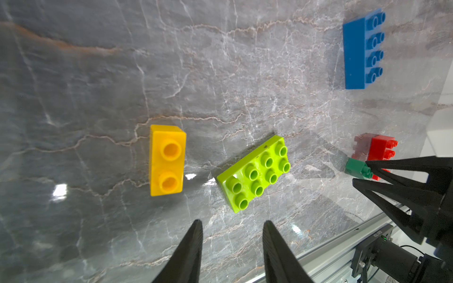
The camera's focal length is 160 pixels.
Q: How far is the lime-green brick located at <255, 172> from where the picture was taken? (Unit: m) Reply in plain English.
A: I'd say 0.122 m.
Q: wondering how long the lime-green brick located at <255, 172> is
(Unit: m) Reply in plain English.
A: It measures roughly 0.061 m.
Q: Camera distance of the blue brick located at <364, 36>? (Unit: m) Reply in plain English.
A: Its depth is about 0.151 m.
